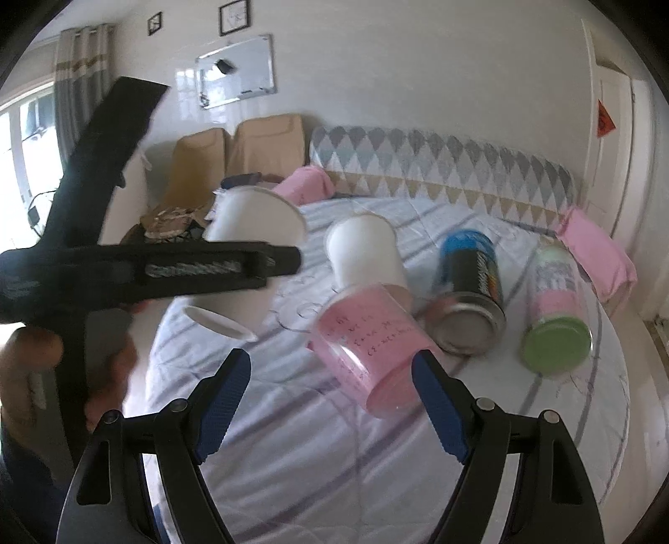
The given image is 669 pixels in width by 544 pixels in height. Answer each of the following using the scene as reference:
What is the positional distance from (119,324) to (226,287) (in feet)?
0.209

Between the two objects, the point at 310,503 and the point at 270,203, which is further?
the point at 270,203

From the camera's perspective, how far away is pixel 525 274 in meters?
0.257

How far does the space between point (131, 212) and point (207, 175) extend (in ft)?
1.926

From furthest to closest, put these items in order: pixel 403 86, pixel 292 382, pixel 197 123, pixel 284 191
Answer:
pixel 197 123 → pixel 403 86 → pixel 284 191 → pixel 292 382

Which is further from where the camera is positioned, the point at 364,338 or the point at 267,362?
the point at 267,362

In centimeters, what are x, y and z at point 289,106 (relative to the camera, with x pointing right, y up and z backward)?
(-24.5, 107.5, -125.7)

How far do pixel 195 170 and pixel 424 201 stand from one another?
1674mm

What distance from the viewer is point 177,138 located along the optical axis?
59.12 inches

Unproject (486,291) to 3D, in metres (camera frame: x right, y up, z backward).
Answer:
(0.108, -0.003, -0.155)

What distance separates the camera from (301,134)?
4.159ft

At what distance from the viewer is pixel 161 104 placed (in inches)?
52.03

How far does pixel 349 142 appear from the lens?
119.1cm

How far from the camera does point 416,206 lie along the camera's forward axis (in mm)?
416

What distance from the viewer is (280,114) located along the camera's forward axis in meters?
1.294

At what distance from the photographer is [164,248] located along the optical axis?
72 mm

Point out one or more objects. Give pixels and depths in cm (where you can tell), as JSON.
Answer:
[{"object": "green-lidded bottle", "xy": [554, 314]}, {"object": "striped cloth", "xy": [335, 460], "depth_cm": 12.9}, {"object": "pink plastic cup", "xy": [372, 347], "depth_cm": 13.0}]

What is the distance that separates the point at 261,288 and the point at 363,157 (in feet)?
4.222
